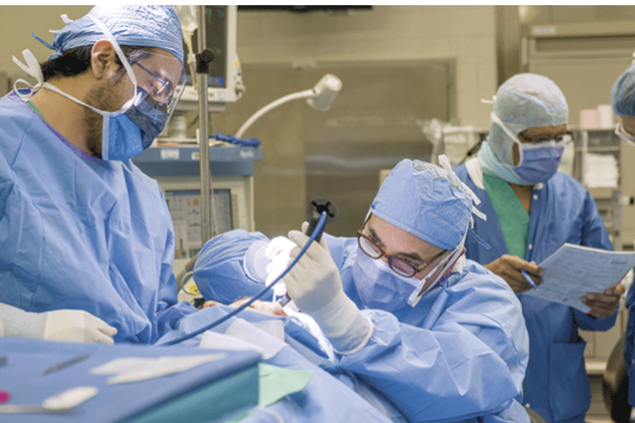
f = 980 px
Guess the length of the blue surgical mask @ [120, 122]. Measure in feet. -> 0.9 ft
